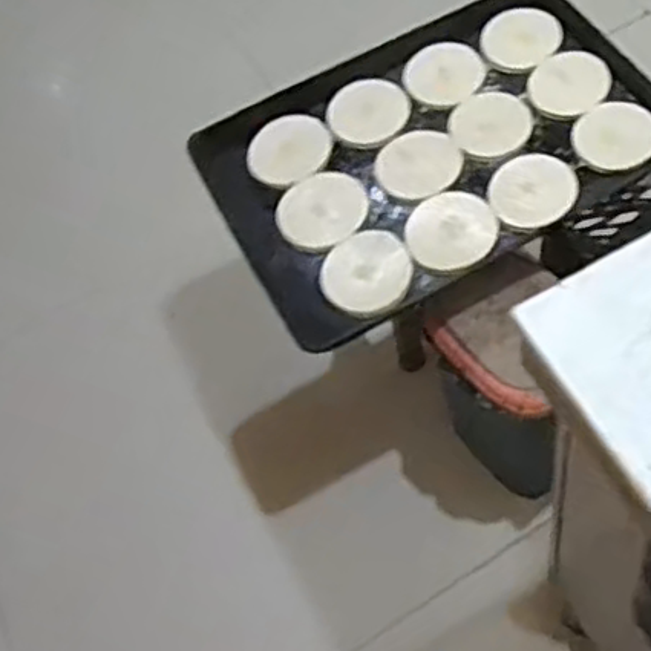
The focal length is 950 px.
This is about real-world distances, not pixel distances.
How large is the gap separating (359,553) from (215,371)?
1.343 ft

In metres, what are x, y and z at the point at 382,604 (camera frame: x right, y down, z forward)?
(0.089, 0.394, 1.421)

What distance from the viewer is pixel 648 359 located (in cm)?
67.4

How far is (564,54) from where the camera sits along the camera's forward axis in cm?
130.3

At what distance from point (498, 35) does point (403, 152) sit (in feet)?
0.808

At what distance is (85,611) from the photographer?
1.570m

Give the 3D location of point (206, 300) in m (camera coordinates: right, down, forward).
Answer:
(-0.206, -0.050, 1.764)

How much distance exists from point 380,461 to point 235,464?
0.234 meters

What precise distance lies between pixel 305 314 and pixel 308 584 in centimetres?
51.3

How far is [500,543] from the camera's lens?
141.0 centimetres

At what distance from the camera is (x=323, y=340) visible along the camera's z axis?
112.5 centimetres

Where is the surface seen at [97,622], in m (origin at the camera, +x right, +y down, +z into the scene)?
(-0.327, 0.433, 1.552)

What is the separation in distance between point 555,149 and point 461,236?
0.603ft

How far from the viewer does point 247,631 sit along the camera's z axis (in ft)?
4.762

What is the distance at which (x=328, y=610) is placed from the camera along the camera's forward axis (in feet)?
4.716

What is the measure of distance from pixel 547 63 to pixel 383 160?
28.3 cm

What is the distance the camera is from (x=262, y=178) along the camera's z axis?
130.8 cm

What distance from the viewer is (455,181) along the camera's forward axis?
1.241 meters
